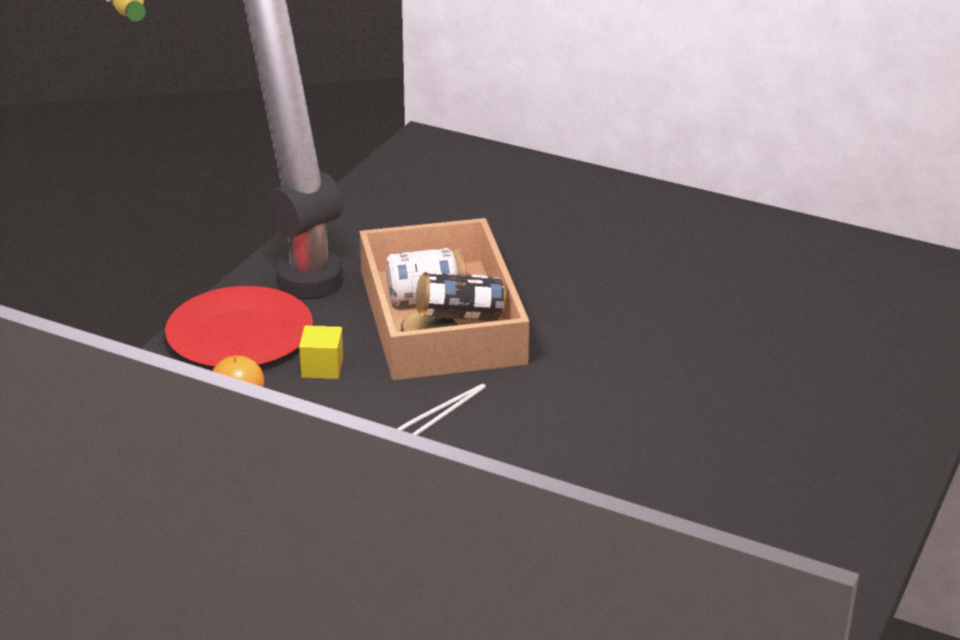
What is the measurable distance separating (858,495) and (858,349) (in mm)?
344

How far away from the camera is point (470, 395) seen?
2.391m

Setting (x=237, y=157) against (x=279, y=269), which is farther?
(x=237, y=157)

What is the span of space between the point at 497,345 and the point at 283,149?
43.4cm

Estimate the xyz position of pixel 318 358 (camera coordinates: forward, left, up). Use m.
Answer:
(2.415, 0.230, -0.055)

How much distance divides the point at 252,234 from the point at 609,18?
5.732 ft

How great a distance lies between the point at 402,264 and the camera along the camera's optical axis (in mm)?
2545

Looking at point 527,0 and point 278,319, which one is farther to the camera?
point 527,0

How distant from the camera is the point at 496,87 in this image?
299.3 cm

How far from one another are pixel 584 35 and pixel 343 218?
1.678 ft

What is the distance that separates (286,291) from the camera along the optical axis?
2611mm

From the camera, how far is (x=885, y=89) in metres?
2.660

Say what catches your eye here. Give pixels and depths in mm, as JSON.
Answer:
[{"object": "can", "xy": [460, 296], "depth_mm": 2456}, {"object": "jar", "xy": [414, 266], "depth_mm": 2545}]

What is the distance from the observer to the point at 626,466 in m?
2.266

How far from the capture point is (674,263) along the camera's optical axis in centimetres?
270.0

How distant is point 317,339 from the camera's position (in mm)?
2421

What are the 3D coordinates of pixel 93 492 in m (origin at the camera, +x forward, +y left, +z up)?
(2.066, 0.471, -0.210)

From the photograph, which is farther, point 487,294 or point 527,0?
point 527,0
